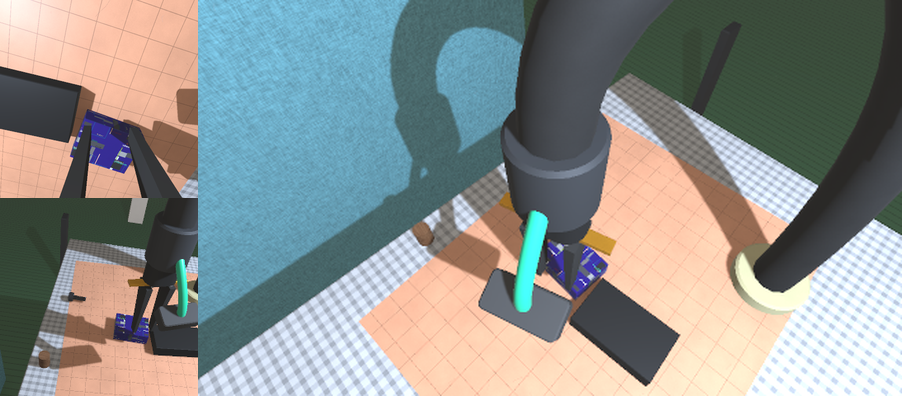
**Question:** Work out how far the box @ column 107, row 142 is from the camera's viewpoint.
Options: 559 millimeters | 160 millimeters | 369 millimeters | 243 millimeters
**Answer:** 160 millimeters

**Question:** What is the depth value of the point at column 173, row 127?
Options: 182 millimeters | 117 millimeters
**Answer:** 182 millimeters

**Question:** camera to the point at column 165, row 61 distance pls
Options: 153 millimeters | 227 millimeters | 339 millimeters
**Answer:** 153 millimeters

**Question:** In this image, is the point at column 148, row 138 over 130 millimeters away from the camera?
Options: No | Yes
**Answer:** Yes

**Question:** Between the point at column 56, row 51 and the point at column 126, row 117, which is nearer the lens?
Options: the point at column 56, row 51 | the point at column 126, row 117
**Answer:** the point at column 56, row 51

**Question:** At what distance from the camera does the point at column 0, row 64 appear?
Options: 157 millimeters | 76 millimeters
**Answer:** 157 millimeters

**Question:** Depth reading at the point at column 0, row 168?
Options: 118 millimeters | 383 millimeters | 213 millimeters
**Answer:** 213 millimeters

